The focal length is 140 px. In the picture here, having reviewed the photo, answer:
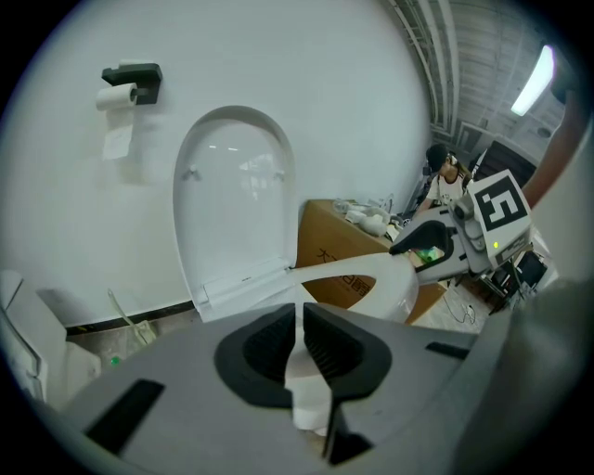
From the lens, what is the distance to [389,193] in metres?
1.630

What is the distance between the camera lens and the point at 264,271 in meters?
0.483

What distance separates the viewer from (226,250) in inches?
15.43

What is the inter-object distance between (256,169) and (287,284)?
39.8 centimetres

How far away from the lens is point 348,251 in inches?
24.88

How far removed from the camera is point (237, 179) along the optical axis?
34.5 cm

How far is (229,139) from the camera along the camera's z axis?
28.9cm

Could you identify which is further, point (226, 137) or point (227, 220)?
point (227, 220)

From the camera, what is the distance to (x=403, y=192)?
2115mm

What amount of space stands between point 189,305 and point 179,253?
2.132 feet

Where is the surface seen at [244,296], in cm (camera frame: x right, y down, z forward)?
(-16.5, 19.0, 41.2)

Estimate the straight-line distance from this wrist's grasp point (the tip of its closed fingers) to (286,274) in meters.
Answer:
0.436

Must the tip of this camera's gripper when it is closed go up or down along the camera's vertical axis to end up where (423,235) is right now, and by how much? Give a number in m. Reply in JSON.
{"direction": "up", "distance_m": 0.056}

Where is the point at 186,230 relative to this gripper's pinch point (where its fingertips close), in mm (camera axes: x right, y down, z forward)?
(-280, -69, 183)

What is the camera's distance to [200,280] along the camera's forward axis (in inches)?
13.88

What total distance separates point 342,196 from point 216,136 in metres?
0.914

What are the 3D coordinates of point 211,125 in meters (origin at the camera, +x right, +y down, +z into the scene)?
(-0.198, -0.259, 0.244)

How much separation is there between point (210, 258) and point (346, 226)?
1.820 ft

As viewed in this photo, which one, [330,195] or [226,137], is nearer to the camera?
[226,137]

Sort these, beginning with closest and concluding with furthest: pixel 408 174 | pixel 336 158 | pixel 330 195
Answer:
pixel 336 158
pixel 330 195
pixel 408 174

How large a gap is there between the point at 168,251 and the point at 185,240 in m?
0.311

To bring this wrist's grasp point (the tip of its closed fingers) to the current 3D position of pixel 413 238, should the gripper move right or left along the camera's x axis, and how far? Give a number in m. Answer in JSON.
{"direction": "right", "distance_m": 0.174}

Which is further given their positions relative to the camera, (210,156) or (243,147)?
(243,147)

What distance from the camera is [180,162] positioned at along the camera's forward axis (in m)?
0.223

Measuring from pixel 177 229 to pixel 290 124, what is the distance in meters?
0.580

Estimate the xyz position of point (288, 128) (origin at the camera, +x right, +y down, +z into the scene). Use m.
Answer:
(-0.035, -0.463, 0.509)

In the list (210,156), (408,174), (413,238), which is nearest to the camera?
(413,238)
